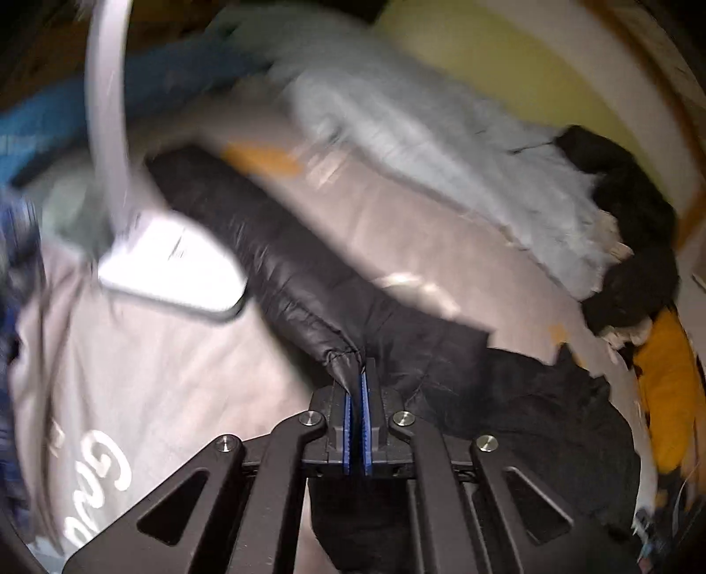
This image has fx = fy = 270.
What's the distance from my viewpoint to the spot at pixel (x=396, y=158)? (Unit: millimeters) ~428 millimeters.
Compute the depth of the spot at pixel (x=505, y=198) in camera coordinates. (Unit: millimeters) ~486 millimeters.
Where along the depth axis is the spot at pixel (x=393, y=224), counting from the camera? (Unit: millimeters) ~352 millimeters.
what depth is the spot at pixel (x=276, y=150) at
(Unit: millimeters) ~351 millimeters.
